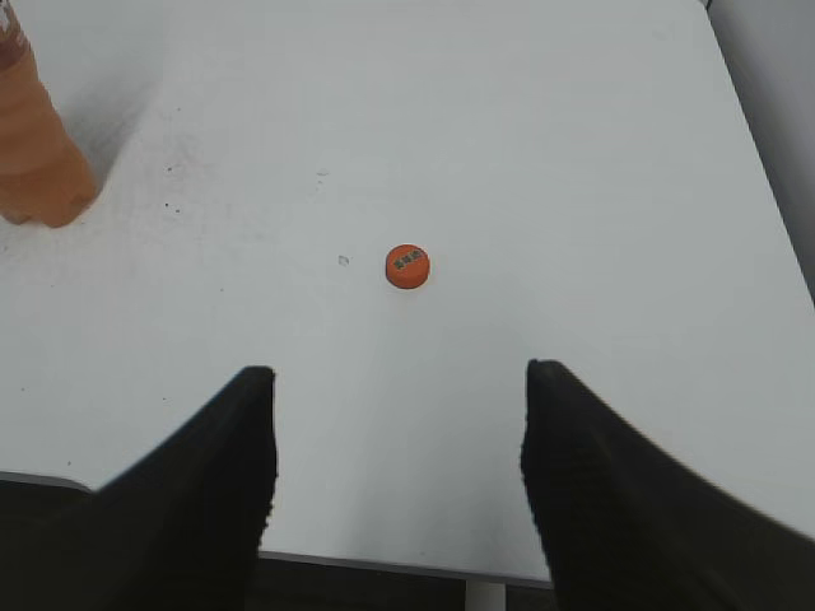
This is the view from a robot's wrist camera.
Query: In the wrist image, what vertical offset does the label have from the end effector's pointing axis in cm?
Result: 5 cm up
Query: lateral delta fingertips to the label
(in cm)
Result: 20 cm left
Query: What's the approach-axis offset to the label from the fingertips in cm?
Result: 26 cm
